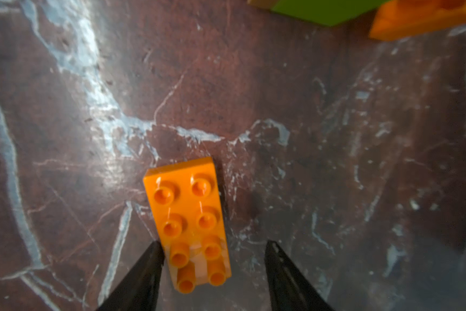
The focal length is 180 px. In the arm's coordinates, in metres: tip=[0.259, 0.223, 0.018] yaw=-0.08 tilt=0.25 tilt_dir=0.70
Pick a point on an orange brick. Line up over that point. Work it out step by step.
Orange brick: pixel (188, 212)
Where the gripper would land: (214, 250)
Offset right in the picture ~ -0.013 m
Offset up in the picture ~ 0.025 m
Picture right, in the arm's axes = (cos(yaw), sin(yaw)) = (cos(-0.08), sin(-0.08)) = (0.997, -0.080)
Picture up, in the arm's axes = (-sin(yaw), cos(yaw)) = (0.080, 0.997)
Move = offset right * picture right + offset up * picture up = -0.013 * (0.997, -0.080) + 0.025 * (0.080, 0.997) = (-0.011, 0.026) m
Goal = tip + move = (0.259, 0.223) + (-0.011, 0.026) = (0.248, 0.249) m
Distance to move = sqrt((-0.011)**2 + 0.026**2) = 0.028 m
Lined up already (within 0.02 m)? 0.028 >= 0.02, so no
